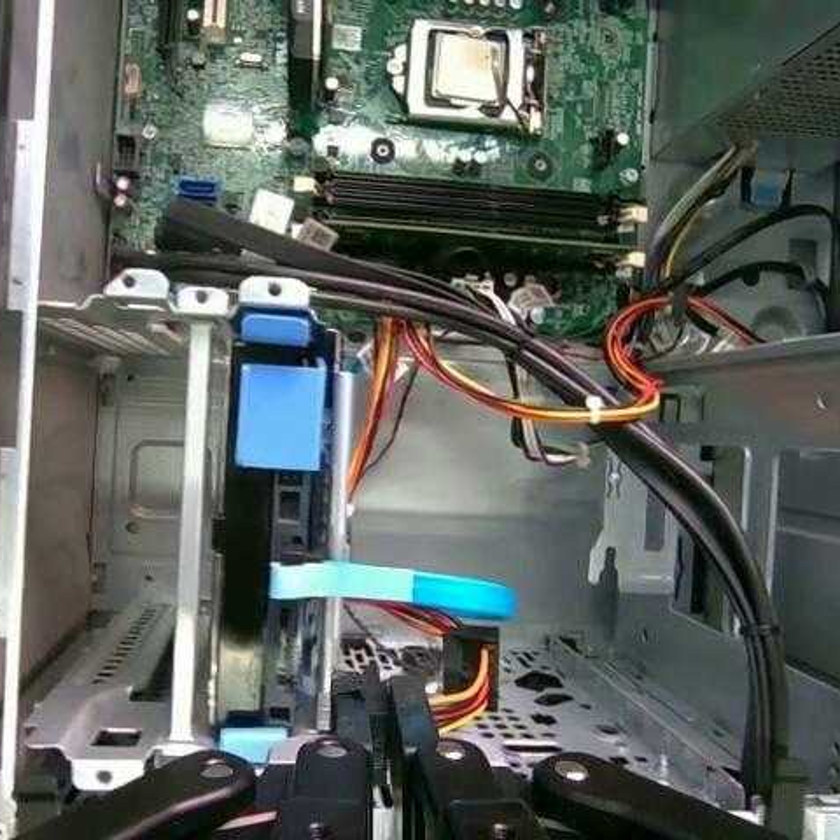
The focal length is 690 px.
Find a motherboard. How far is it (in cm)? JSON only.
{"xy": [445, 139], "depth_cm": 31.9}
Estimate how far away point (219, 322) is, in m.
0.178
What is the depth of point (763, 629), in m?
0.207
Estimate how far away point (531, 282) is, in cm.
31.1
